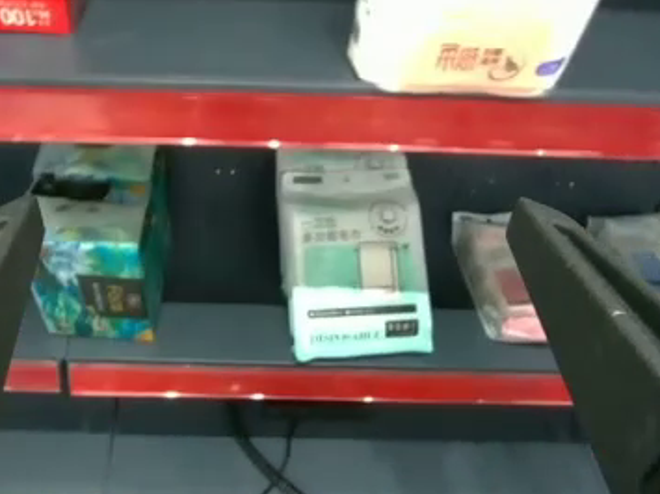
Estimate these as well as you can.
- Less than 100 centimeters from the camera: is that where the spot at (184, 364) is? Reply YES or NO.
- YES
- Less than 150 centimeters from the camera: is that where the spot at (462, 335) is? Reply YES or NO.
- YES
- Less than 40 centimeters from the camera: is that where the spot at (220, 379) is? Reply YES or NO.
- NO
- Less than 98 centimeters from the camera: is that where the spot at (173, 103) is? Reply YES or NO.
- YES
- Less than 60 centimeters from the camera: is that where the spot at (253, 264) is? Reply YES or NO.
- NO
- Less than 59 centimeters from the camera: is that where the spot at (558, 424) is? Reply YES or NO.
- NO
